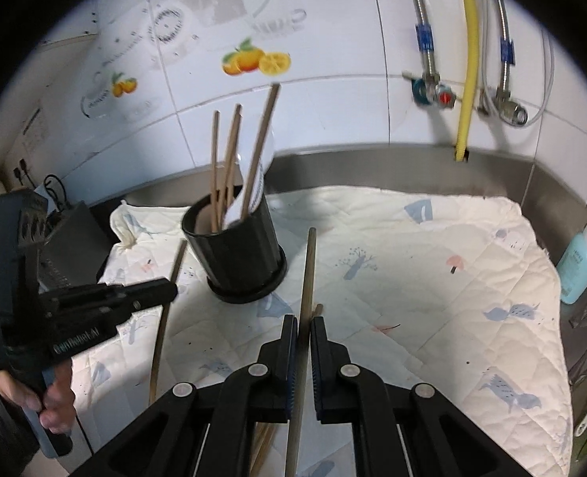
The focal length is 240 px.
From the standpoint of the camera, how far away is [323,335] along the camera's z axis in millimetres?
98

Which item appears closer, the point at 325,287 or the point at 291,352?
the point at 291,352

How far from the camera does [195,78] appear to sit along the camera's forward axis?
294 mm

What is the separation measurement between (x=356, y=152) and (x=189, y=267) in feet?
1.023

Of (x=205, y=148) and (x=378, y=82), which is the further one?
(x=205, y=148)

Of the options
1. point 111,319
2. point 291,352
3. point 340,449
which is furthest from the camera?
point 340,449

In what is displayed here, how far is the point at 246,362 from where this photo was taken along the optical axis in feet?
0.753

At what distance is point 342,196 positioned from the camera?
1.203 feet

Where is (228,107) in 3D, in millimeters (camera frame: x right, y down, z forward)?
(-101, -205, 328)

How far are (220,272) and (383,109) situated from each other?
31.8cm

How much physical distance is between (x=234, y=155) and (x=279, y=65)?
151mm

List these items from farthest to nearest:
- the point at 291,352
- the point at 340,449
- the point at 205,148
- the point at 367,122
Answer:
1. the point at 205,148
2. the point at 367,122
3. the point at 340,449
4. the point at 291,352

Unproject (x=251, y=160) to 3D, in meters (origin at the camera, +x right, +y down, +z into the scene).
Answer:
(-0.038, -0.071, 0.210)

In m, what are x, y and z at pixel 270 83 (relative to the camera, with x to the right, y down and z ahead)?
(-0.035, -0.226, 0.301)

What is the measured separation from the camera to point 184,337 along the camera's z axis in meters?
0.265

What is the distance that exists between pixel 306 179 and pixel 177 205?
9.70 inches

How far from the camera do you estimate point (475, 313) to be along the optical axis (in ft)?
0.698

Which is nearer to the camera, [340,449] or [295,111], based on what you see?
[340,449]

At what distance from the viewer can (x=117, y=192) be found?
0.438 m

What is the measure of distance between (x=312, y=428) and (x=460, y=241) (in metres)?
0.310

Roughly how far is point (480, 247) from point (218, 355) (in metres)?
0.380

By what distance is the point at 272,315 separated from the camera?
273 mm
